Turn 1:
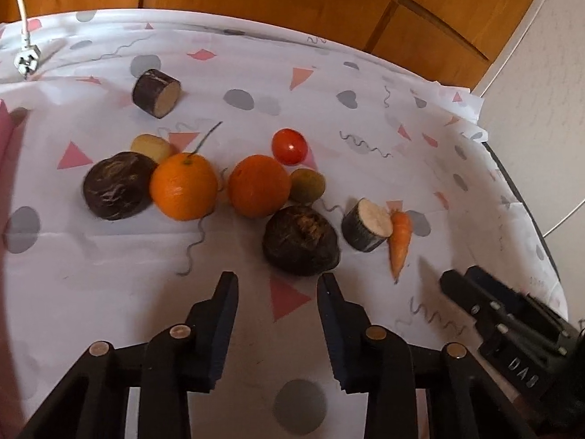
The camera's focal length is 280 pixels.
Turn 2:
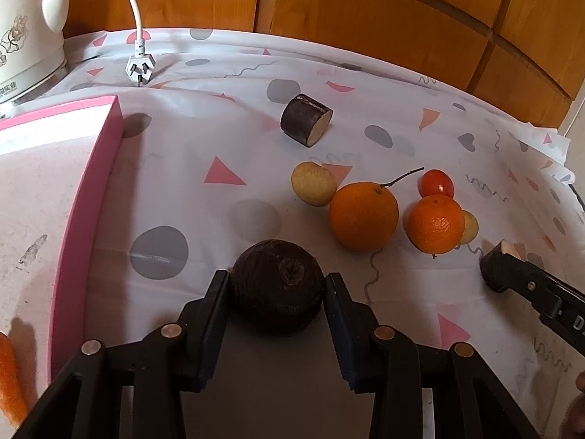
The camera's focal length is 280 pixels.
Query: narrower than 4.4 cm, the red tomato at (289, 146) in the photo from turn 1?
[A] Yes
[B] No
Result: [A]
